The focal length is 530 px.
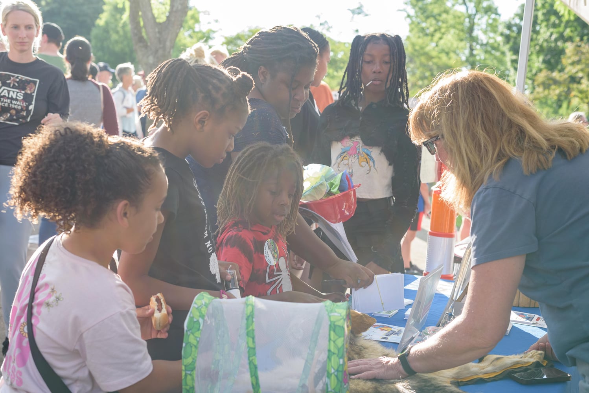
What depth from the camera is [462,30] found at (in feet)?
80.3

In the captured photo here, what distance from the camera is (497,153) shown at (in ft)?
5.10

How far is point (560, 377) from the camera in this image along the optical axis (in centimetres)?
168

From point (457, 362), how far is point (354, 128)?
5.41 ft

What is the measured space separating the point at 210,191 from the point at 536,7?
2127 cm

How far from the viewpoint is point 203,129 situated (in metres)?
1.67

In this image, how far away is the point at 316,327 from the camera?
1156 millimetres

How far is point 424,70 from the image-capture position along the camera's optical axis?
2397 cm

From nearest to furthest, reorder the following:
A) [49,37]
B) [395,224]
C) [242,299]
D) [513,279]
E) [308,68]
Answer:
[242,299] < [513,279] < [308,68] < [395,224] < [49,37]

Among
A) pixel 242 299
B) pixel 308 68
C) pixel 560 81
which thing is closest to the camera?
pixel 242 299

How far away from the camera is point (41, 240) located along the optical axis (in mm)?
3869

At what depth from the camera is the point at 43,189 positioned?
1.18m

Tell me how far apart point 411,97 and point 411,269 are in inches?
99.0

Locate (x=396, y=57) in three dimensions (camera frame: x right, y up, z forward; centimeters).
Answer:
(58, 80, 307)

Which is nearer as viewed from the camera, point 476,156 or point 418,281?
point 476,156

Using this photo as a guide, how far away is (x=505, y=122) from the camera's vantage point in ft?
5.20

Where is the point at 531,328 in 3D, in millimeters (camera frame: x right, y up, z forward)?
(970, -542, 2191)

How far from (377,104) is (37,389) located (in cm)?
233

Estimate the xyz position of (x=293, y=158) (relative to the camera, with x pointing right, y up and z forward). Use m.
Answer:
(-0.01, 0.15, 2.10)

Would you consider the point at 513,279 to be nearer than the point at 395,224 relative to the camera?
Yes

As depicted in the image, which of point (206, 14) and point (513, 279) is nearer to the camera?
point (513, 279)

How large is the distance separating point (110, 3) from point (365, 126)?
3780cm

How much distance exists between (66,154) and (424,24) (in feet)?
88.6
